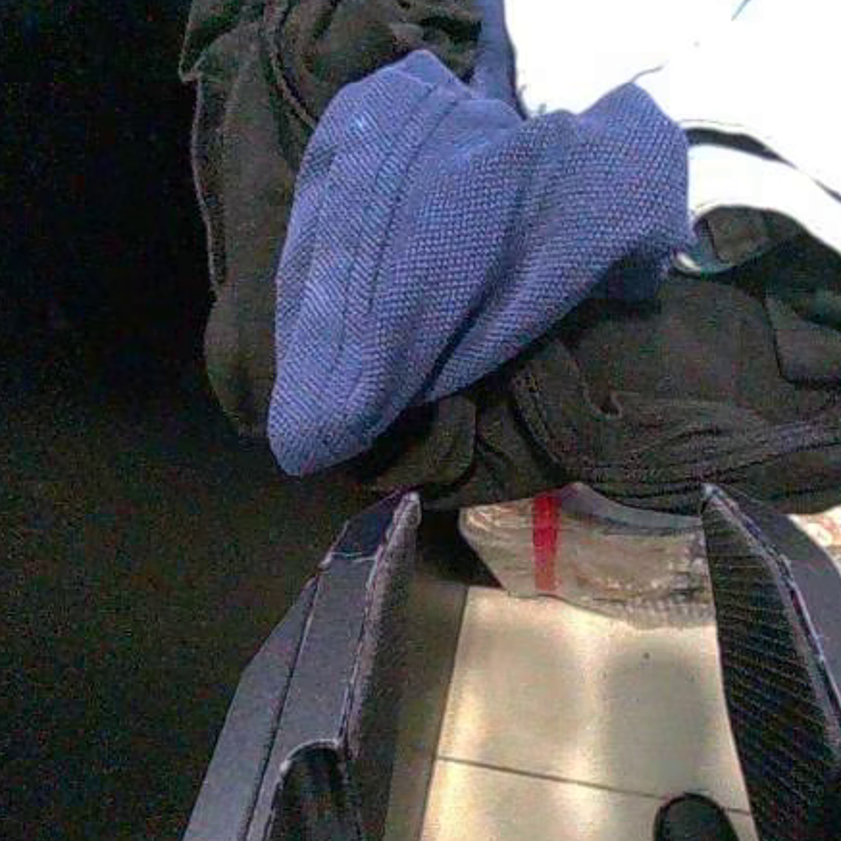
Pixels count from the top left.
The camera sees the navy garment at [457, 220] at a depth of 136 mm.
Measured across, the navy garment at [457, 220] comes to 81 mm.
